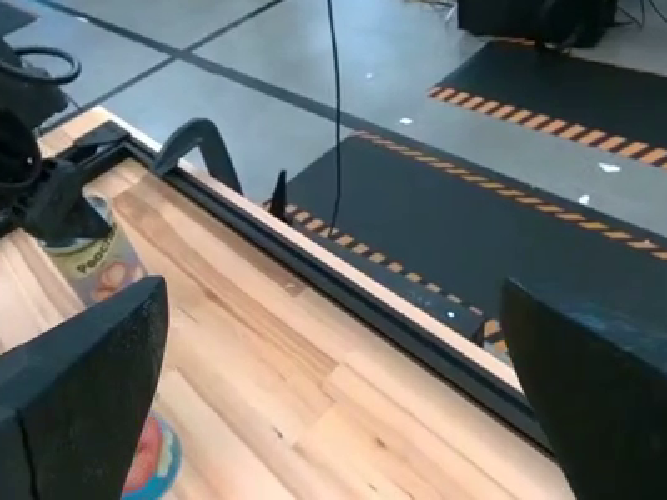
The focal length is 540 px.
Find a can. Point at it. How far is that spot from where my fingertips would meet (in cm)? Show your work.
Where the fingertips would meet: pixel (342, 296), depth ≈ 10.9 cm
Can: pixel (100, 267), depth ≈ 46.9 cm
Forward = object depth - fingertip depth = 46.9 - 10.9 = 36.0 cm
Right of the fingertips ≈ -17.4 cm
Down from the fingertips ≈ 3.7 cm
Distance = sqrt(forward^2 + right^2 + down^2) = sqrt(36.0^2 + (-17.4)^2 + 3.7^2) = 40.2 cm
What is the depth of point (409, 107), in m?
2.152
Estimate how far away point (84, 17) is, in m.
3.887
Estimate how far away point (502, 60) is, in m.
2.247
